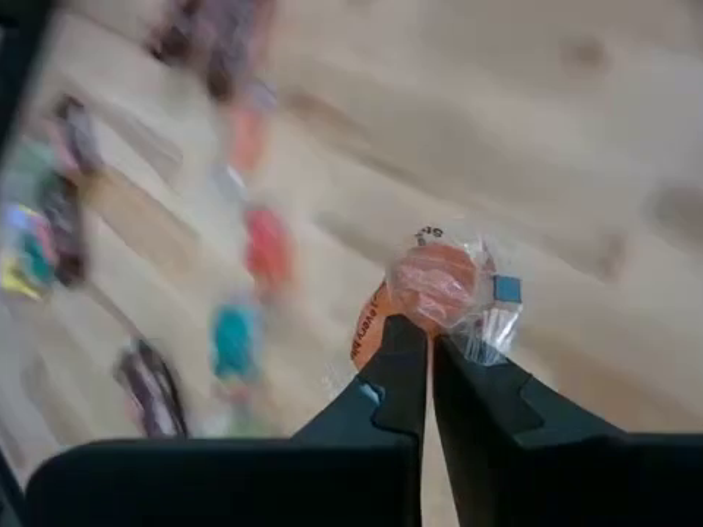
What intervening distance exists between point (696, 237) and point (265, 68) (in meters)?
0.262

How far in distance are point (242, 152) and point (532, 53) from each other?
0.186 metres

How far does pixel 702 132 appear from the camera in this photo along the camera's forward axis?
0.555 ft

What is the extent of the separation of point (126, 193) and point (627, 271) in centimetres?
35.6

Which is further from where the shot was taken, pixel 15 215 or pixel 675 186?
pixel 15 215

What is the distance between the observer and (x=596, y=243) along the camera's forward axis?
0.187 m

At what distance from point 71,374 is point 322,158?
285mm

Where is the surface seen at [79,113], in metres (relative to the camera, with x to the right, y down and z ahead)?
(-0.243, -0.135, 0.448)

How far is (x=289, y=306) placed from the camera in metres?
0.277

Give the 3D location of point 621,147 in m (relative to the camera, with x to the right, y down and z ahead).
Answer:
(0.110, -0.048, 0.185)

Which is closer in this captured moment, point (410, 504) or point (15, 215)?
point (410, 504)

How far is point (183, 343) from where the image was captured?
0.326 m

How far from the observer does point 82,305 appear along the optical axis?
0.405 metres

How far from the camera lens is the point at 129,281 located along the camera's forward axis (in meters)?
0.371

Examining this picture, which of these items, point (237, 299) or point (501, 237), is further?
point (237, 299)

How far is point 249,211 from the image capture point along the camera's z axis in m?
0.305

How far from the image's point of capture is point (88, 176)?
42.4cm
